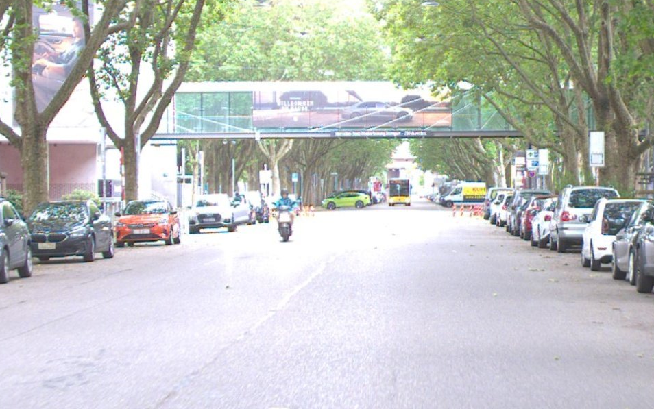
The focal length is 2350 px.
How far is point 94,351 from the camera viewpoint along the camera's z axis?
2332 cm

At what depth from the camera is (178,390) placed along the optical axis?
1844 cm

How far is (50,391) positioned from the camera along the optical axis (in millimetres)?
18574

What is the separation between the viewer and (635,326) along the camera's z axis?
27644mm

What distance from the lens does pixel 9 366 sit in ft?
70.1

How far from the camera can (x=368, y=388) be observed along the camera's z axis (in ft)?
62.2
